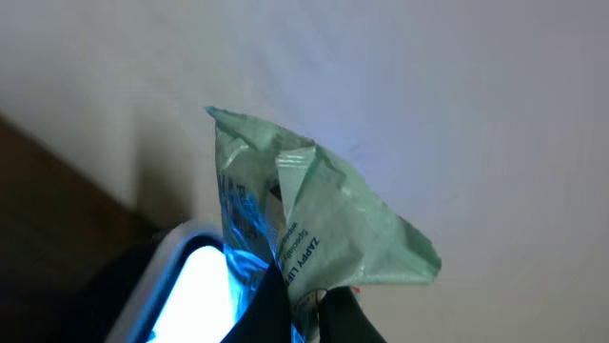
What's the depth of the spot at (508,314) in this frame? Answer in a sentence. The z-distance from the camera to the spot at (508,314) is 13.9 in.
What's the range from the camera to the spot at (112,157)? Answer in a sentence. Relative to the camera, the spot at (112,157) sits at a depth of 8.2 in.
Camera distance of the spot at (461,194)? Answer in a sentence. The depth of the spot at (461,194) is 9.5 in.
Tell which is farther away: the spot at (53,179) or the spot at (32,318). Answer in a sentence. In terms of distance to the camera, between the spot at (53,179) and the spot at (32,318) the larger belongs to the spot at (53,179).
